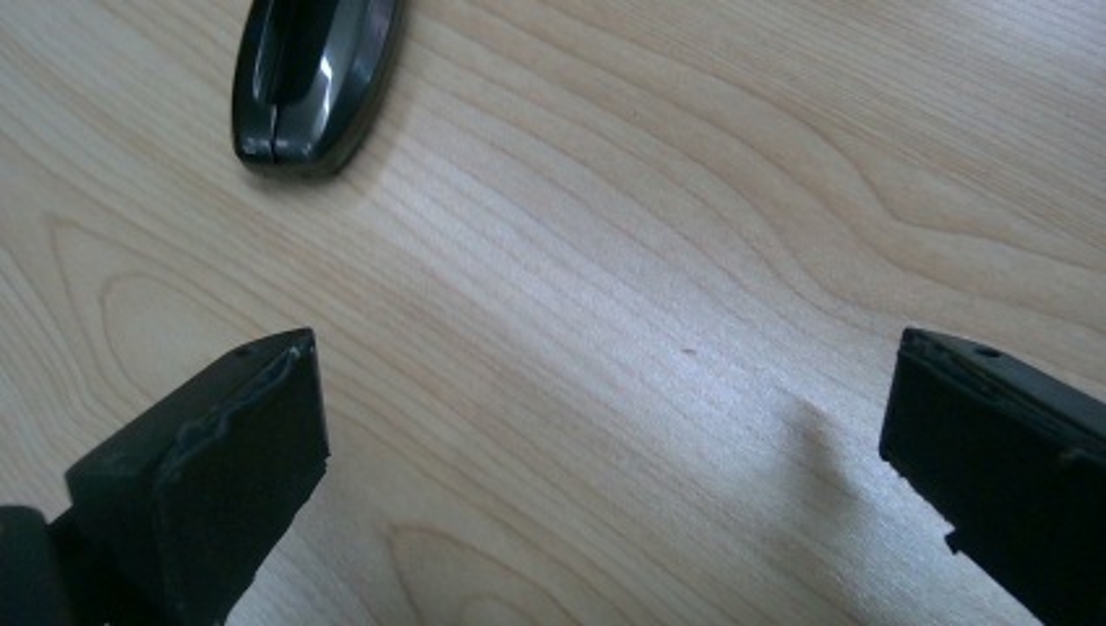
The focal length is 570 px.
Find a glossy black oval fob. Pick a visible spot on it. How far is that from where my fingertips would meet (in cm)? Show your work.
Where the fingertips would meet: at (596, 345), depth ≈ 11.2 cm
Glossy black oval fob: at (316, 50), depth ≈ 14.2 cm
Forward = object depth - fingertip depth = 14.2 - 11.2 = 3.0 cm
Right of the fingertips ≈ -6.8 cm
Down from the fingertips ≈ -7.3 cm
Distance = sqrt(forward^2 + right^2 + down^2) = sqrt(3.0^2 + (-6.8)^2 + (-7.3)^2) = 10.4 cm
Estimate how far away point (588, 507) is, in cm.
11.4
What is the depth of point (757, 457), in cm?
11.4
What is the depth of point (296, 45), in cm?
14.4
